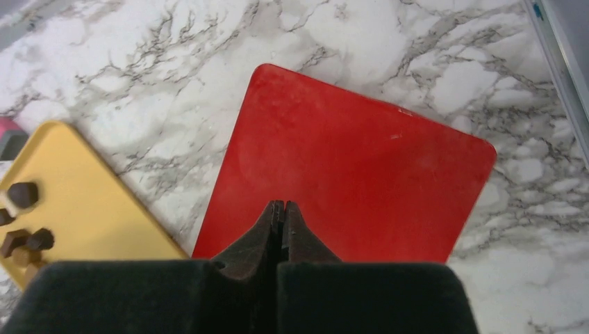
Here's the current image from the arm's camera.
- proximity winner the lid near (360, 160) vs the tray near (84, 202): the lid
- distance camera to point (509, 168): 274 millimetres
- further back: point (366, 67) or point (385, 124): point (366, 67)
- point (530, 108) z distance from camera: 266 millimetres
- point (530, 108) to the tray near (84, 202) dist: 499 millimetres
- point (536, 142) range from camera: 268 millimetres
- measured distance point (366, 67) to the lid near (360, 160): 111 millimetres
